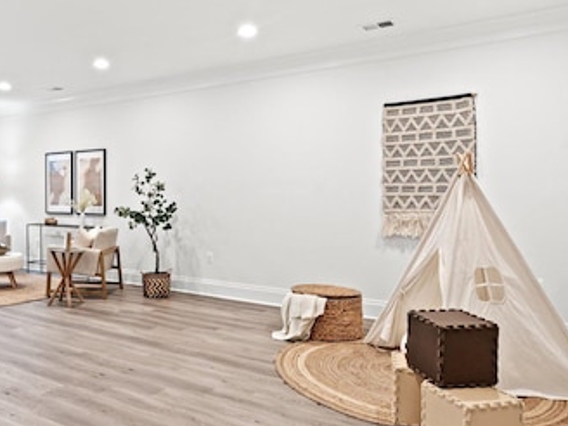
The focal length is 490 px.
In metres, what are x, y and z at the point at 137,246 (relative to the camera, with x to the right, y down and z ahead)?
(-2.01, 0.46, 6.48)

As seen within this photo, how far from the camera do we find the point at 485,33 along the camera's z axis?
460 cm

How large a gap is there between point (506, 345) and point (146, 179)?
4416mm

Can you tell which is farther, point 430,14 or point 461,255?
point 430,14

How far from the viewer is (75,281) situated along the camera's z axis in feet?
21.4

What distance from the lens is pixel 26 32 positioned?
4.15 m

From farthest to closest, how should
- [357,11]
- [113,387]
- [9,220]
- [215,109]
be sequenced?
[9,220]
[215,109]
[357,11]
[113,387]

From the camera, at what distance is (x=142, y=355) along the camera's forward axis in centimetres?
366

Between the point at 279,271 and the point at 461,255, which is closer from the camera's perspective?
the point at 461,255

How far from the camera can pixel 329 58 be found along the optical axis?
17.1 feet

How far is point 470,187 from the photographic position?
361 cm

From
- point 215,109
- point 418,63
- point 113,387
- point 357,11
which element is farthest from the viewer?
point 215,109

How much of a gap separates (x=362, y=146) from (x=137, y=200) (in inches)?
120

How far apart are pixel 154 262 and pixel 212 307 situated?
1433 millimetres

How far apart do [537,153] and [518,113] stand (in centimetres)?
37

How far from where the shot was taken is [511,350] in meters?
3.40

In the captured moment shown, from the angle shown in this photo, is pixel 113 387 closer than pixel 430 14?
Yes

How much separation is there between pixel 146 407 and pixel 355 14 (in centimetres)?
341

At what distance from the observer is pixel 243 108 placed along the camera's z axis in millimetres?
5724

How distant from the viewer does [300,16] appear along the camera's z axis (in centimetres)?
418

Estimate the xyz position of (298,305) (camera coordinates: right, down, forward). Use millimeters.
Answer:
(91, 789, 4313)

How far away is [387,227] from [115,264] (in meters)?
3.73

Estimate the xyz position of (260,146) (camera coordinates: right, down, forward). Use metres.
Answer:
(-0.30, -0.76, 5.63)
